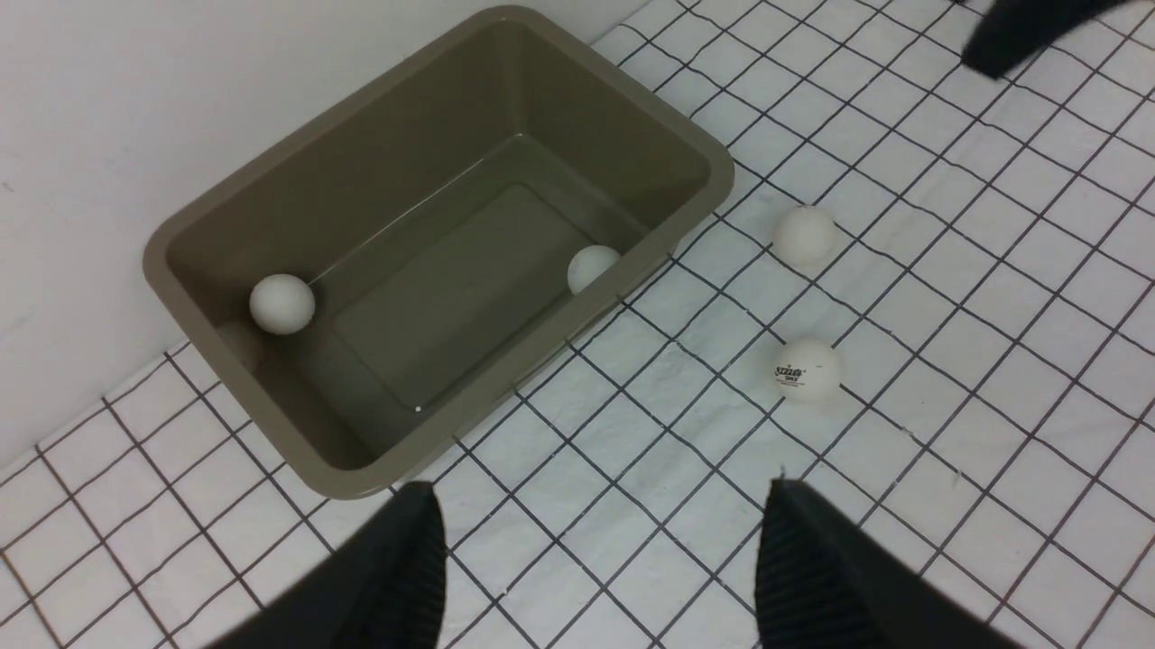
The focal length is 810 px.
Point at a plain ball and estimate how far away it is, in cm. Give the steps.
Location: (282, 303)
Edges: (282, 274), (282, 334)
Span in pixels = 334 - 274 = 60 px
Physical span ~ 4.0 cm
Distance from the camera = focal length * physical span / span in pixels = 810 * 4.0 / 60 = 54.0 cm
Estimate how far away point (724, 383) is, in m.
0.513
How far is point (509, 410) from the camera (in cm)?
51.7
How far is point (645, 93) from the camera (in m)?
0.522
